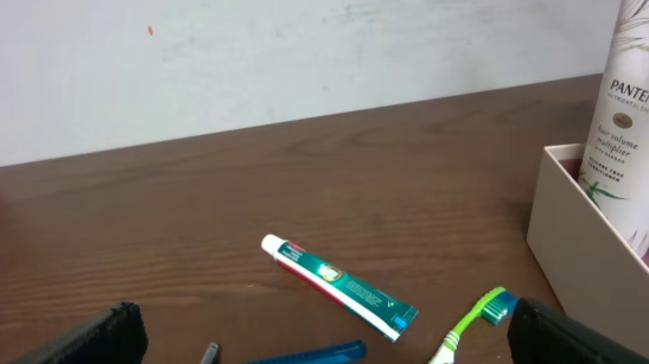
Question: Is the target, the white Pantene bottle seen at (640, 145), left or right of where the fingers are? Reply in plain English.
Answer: To reach the white Pantene bottle seen at (640, 145), the hand has to go right.

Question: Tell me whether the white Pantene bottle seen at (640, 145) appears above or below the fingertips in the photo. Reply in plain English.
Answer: In the photo, the white Pantene bottle seen at (640, 145) is above the fingertips.

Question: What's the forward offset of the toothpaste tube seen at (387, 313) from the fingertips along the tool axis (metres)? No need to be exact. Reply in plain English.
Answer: The approach depth from the fingertips to the toothpaste tube seen at (387, 313) is about 0.14 m.

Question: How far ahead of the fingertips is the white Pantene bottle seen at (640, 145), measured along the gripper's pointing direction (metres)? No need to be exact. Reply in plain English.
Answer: Along the tool axis, the white Pantene bottle seen at (640, 145) sits beyond the tool tip by 0.13 m.

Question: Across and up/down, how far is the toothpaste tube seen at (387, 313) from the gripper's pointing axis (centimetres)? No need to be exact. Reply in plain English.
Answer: To center the toothpaste tube seen at (387, 313) on the tool axis, the gripper moves 5 cm to the right and 13 cm down.

